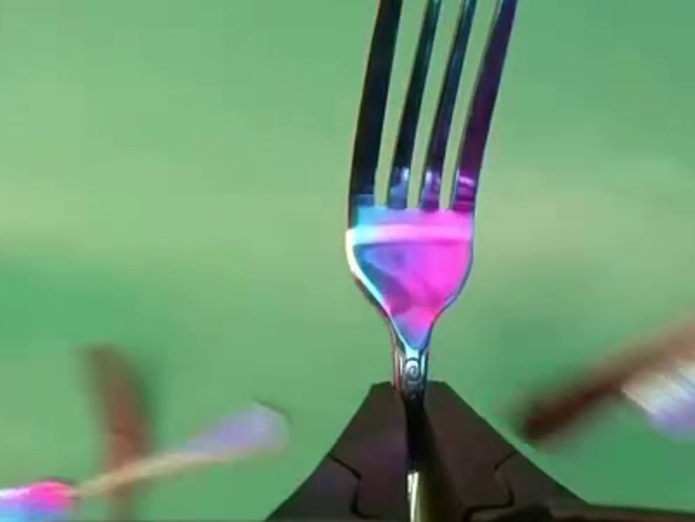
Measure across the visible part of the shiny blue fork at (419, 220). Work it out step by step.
Physical size ≈ 2.4 cm
Edges: (348, 208), (471, 230)
Size in pixels = √((471 − 348)² + (230 − 208)²) = 125 px
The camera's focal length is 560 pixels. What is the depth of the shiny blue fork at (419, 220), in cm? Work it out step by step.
Depth = focal length × physical size / size in pixels = 560 × 2.4 / 125 = 10.8 cm
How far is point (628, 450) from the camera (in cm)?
19.2
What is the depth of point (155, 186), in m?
0.280
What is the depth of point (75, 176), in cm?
30.1
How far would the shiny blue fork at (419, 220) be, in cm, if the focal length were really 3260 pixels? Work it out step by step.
Depth = focal length × physical size / size in pixels = 3260 × 2.4 / 125 = 62.6 cm
